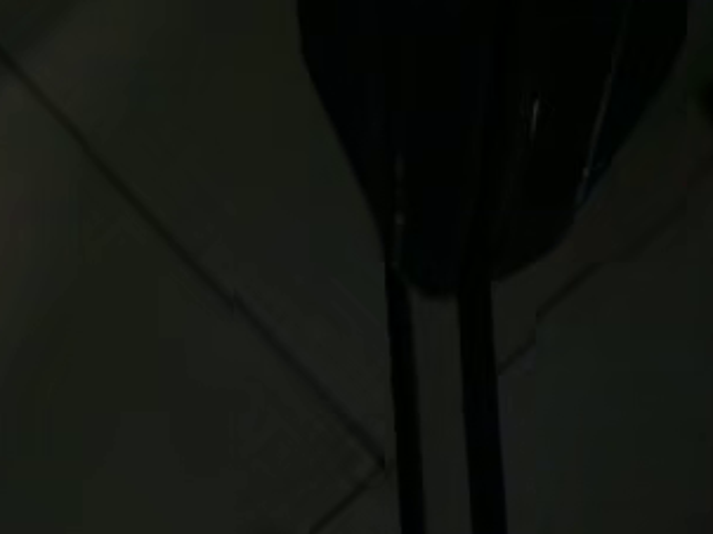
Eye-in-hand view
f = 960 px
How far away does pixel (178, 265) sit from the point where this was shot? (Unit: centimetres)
About 74.4 centimetres from the camera.
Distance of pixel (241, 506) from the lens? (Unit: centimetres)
Its depth is about 71.9 centimetres.
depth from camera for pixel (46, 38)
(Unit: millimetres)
Its depth is about 738 millimetres.
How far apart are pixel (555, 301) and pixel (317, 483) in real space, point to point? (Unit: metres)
I get 0.236 metres.
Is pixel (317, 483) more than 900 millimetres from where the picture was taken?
No.
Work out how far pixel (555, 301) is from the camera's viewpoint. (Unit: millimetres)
About 758 millimetres from the camera.
